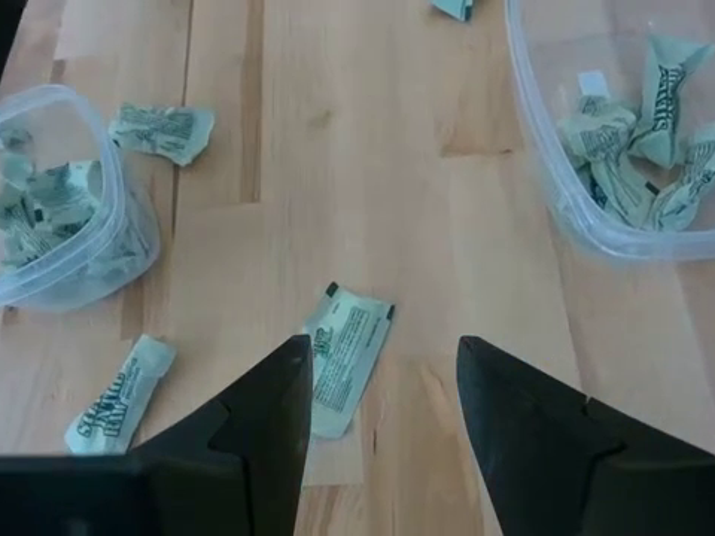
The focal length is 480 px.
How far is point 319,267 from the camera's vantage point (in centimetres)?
21.9

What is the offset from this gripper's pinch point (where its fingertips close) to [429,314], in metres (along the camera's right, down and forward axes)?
(0.024, 0.000, 0.096)

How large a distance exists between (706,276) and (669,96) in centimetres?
7.8

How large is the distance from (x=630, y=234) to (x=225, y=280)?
0.539 ft

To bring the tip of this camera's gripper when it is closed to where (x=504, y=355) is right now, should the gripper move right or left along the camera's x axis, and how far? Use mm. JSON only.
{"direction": "right", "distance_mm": 22}

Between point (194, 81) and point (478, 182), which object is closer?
point (478, 182)

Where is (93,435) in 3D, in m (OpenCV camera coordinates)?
(-0.111, 0.070, 0.196)

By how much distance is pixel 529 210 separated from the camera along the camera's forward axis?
0.22m

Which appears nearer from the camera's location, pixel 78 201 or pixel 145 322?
pixel 78 201

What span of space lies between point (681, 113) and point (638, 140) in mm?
33

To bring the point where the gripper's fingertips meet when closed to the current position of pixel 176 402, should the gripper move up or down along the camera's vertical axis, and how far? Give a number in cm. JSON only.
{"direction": "down", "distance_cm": 3.8}

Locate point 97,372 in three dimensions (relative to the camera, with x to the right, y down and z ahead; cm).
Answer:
(-11.9, 4.8, 21.4)

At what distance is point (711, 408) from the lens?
182mm

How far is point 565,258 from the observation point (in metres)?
0.21

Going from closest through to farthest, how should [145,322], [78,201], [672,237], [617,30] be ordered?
[672,237] → [78,201] → [145,322] → [617,30]

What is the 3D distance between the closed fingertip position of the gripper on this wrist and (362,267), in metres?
0.11

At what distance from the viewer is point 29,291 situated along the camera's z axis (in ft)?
0.58

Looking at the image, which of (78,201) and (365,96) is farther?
(365,96)

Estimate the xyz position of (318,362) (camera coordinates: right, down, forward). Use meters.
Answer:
(-0.017, 0.040, 0.201)

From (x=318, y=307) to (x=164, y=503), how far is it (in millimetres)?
176

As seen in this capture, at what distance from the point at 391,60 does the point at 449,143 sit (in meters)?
0.06

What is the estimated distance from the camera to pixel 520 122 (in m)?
0.23

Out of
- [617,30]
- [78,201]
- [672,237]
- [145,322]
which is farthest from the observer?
[617,30]

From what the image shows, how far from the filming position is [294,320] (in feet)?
0.69

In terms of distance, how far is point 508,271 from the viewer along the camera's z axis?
20.8 cm

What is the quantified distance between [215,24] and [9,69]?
5.16 inches

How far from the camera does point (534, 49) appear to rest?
24.3 cm
